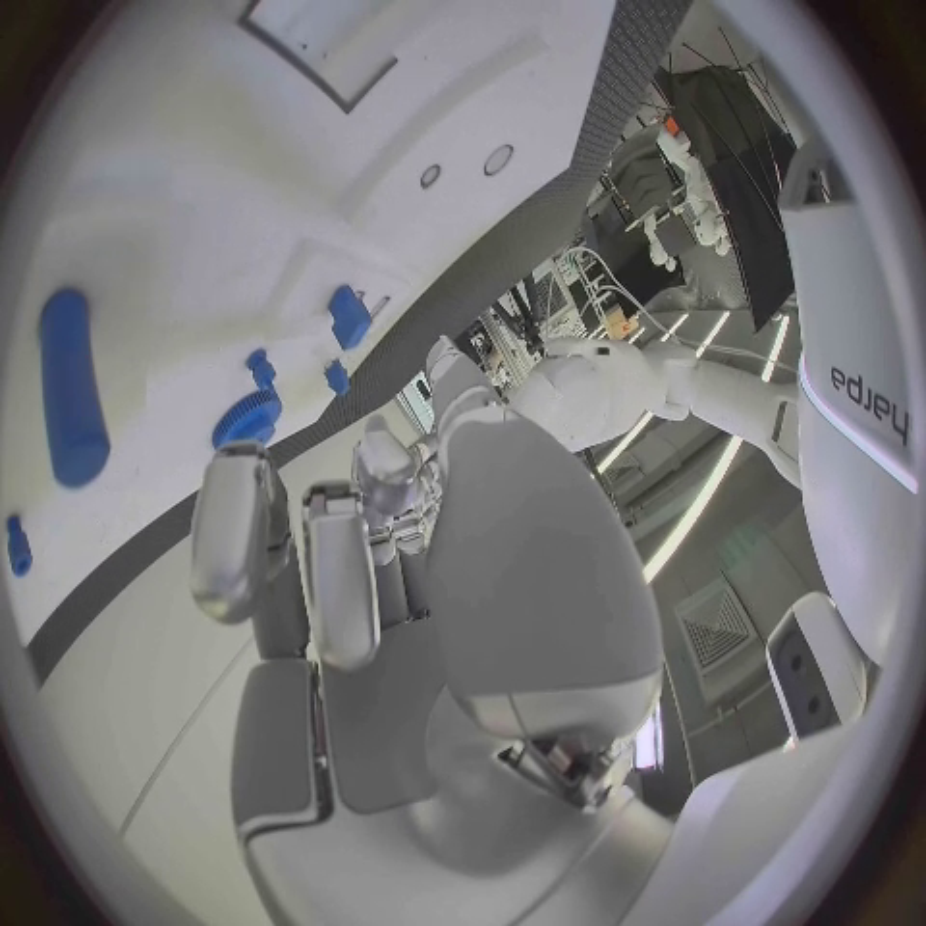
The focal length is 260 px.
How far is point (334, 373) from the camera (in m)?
0.238
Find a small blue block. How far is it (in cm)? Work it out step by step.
Position in the image: (352, 319)
Opposite edges: (336, 292), (360, 341)
Span in pixels = √((360 − 336)² + (341 − 292)²) = 55 px
Physical span ≈ 3.1 cm
Distance = focal length × physical span / span in pixels = 260 × 3.1 / 55 = 14.7 cm
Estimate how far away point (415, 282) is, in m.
0.217
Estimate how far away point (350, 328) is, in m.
0.143
